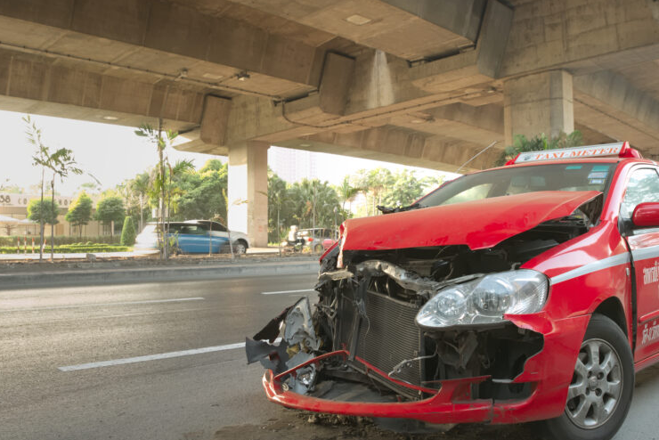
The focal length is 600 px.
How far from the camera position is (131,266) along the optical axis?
17.3 metres

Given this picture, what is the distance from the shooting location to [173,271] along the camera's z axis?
16.2 meters

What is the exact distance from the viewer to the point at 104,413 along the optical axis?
12.8 ft

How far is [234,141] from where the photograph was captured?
28.1 metres

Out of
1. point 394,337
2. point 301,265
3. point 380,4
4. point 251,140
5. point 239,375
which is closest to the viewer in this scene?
point 394,337

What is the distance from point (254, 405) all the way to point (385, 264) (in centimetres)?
142

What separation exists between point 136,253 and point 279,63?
9933 millimetres

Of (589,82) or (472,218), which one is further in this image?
(589,82)

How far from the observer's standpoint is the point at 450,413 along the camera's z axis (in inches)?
110

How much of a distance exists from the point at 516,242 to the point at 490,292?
50cm

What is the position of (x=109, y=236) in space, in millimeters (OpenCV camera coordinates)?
(-21073, 1584, 58248)

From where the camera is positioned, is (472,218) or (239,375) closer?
(472,218)

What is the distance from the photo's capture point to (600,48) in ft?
51.7

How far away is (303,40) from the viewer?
2019cm

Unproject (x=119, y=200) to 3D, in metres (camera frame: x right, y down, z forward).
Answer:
(-22.63, -2.06, 65.48)

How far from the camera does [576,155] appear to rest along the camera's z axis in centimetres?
480

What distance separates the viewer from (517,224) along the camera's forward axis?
308 centimetres

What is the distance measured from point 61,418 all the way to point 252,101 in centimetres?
2371

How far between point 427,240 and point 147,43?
1557cm

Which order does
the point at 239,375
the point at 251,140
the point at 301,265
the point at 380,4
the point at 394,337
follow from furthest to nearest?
the point at 251,140 > the point at 301,265 > the point at 380,4 > the point at 239,375 > the point at 394,337

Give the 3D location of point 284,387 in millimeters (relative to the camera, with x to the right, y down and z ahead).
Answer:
(-259, 961, 3472)

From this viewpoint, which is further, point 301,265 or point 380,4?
point 301,265

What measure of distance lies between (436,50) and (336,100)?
219 inches
